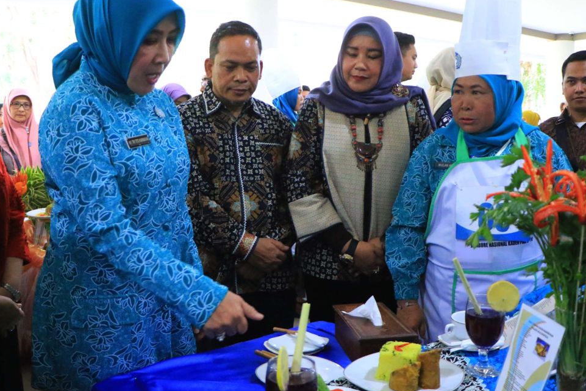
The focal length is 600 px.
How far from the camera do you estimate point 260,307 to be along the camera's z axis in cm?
217

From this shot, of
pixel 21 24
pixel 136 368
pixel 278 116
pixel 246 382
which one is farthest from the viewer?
pixel 21 24

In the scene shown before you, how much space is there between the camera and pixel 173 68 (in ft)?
26.1

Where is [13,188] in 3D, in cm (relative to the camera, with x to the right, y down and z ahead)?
(-91, -2, 192)

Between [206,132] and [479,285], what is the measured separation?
1.02 meters

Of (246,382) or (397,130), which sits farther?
(397,130)

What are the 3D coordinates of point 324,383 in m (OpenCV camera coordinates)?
(0.05, 0.33, 1.04)

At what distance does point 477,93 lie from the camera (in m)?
1.87

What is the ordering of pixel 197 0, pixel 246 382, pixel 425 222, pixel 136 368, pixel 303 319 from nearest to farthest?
pixel 303 319 < pixel 246 382 < pixel 136 368 < pixel 425 222 < pixel 197 0

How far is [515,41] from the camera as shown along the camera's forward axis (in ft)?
6.43

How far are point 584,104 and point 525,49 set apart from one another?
1172 cm

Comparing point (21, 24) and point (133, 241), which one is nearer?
point (133, 241)

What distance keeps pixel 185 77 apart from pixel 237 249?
21.0ft

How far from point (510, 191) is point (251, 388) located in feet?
2.02

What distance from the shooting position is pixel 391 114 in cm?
214

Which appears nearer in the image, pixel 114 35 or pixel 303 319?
pixel 303 319

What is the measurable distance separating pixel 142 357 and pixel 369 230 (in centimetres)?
93

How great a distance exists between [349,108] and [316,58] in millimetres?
7669

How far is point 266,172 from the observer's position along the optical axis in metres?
2.13

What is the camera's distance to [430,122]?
7.27 feet

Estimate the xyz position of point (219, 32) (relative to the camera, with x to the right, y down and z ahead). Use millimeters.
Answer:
(-269, -593, 2189)

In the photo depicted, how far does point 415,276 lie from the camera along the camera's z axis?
6.12 ft

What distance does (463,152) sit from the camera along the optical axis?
183cm
